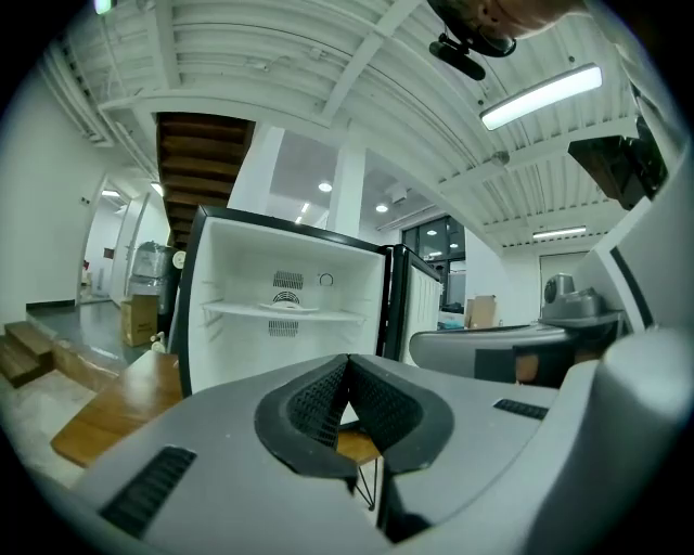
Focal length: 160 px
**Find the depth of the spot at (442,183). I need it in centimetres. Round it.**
Approx. 270 centimetres.

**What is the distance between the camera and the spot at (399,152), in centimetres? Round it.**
Approx. 219 centimetres.

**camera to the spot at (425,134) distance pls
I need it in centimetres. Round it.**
Approx. 183 centimetres.

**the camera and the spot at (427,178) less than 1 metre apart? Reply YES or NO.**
NO.

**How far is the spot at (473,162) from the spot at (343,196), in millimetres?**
Approx. 2494 millimetres.

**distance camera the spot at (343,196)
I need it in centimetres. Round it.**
Approx. 160 centimetres.

